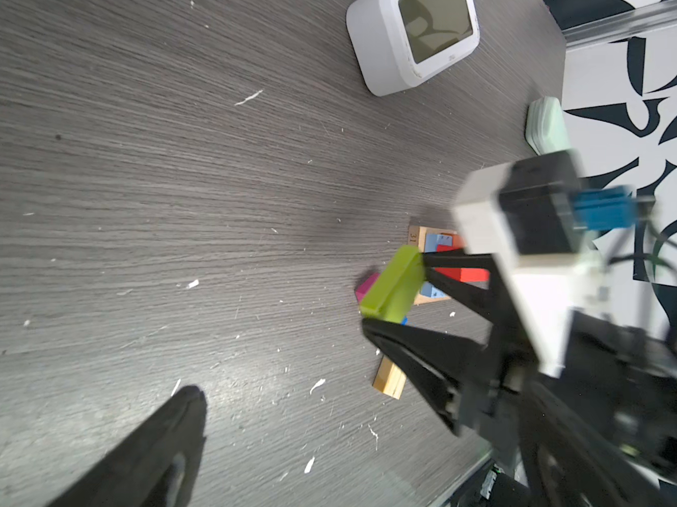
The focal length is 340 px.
[INFO] lateral gap from the fingertips to the lime green block (centimeters): 2.3 right
[INFO] the lime green block forward separation from the fingertips along the tool axis (centimeters): 10.8
